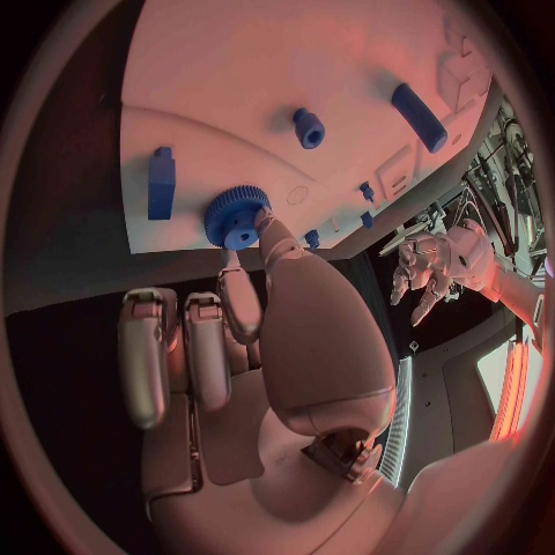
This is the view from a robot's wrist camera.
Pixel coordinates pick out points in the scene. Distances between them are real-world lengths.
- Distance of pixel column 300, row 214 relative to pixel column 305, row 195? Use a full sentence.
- distance from pixel column 305, row 195 to pixel column 300, row 214 is roughly 0.031 m
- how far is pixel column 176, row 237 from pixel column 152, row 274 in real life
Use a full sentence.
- The vector from pixel column 152, row 274 to pixel column 176, row 237 has a length of 0.083 m.
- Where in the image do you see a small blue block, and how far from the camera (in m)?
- column 162, row 184, 0.054 m
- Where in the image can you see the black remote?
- I can't find the black remote in this picture.
